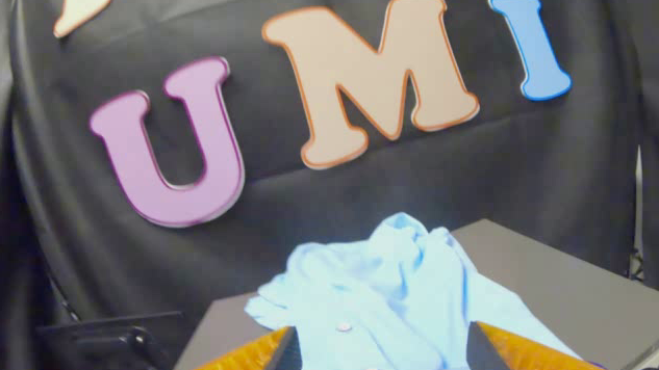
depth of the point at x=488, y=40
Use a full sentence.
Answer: Measured from the camera, the point at x=488, y=40 is 20.6 inches away.
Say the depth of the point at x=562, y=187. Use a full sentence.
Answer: The depth of the point at x=562, y=187 is 23.0 inches.
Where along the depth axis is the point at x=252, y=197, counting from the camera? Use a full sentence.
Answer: In camera coordinates, the point at x=252, y=197 has a depth of 22.6 inches.
